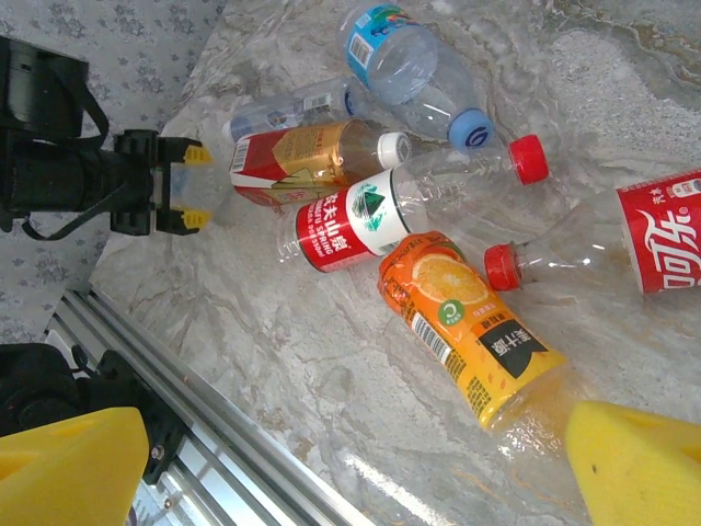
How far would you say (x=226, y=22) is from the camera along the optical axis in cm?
68.0

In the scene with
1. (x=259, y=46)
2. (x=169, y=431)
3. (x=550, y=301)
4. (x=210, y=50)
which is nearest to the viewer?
(x=550, y=301)

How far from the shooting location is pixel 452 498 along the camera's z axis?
28.3 cm

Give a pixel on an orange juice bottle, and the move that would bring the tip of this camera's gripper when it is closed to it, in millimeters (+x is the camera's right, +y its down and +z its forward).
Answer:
(472, 329), offset (69, 3, 157)

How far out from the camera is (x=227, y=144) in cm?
56.5

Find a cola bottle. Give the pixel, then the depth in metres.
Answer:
[657, 230], 0.212 metres

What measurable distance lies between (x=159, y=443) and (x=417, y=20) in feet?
1.69

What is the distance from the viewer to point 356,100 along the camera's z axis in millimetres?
409

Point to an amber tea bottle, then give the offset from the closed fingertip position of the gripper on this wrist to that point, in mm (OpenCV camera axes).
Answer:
(306, 160), offset (-41, -126, 282)

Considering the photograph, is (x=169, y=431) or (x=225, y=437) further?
(x=169, y=431)

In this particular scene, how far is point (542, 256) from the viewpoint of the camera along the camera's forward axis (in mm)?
261

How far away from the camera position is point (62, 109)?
1.031ft

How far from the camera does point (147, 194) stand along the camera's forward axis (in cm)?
41.4

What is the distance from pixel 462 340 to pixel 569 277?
0.09 meters

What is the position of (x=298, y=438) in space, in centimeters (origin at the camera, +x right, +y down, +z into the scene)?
(-4.6, 15.0, 36.4)

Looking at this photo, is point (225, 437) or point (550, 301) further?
point (225, 437)

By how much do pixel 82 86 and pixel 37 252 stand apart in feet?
1.48

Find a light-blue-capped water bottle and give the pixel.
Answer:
(405, 55)

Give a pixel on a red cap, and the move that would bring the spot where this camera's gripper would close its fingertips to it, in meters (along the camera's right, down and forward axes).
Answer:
[529,160], offset (0.117, -0.104, 0.189)

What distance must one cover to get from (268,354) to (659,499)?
1.215ft

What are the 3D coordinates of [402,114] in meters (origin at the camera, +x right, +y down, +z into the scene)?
(0.043, -0.127, 0.365)

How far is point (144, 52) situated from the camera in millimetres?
683
